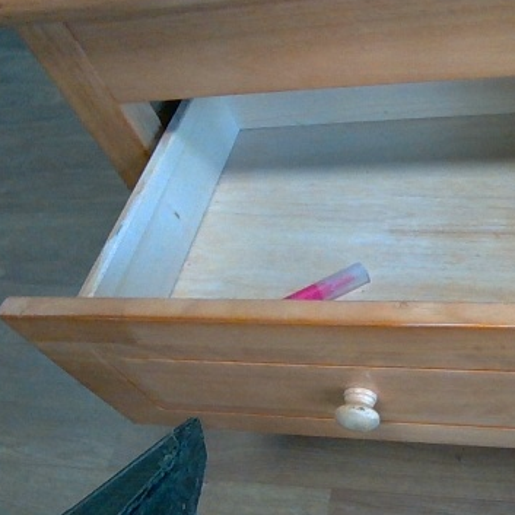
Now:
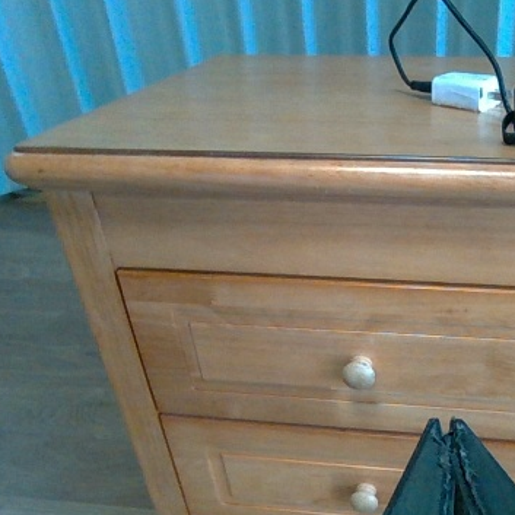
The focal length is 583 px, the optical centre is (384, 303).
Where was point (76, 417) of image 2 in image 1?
hidden
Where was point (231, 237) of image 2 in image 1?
[229, 54]
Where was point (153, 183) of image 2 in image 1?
[125, 3]
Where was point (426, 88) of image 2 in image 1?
out of view
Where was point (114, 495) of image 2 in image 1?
hidden
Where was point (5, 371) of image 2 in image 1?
[67, 202]
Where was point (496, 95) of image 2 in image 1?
out of view
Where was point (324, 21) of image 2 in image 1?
out of view
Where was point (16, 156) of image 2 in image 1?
out of view
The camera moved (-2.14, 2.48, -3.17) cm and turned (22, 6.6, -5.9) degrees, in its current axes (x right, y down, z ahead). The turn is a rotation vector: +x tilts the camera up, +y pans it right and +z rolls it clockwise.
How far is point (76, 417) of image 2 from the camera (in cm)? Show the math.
Same point in image 1: hidden, so can't triangulate
Depth by eye ≈ 87.2 cm
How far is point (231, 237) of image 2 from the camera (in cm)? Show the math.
Same point in image 1: (229, 54)
Lens distortion: small
Corrected for the turn = (229, 54) rotated by (-22, -6.6, 5.9) degrees = (185, 271)
Disparity in x = 185 − 231 = -46 px
Pixels from centre = 185 − 384 = -199 px
Depth = (focal length × move right − pixels from centre × move ahead) / disparity = (583 × (-2.14) − (-199) × (-3.17)) / (-46) = (-1247.62 − 630.83) / (-46) = -1878.45 / (-46) = 40.8 cm
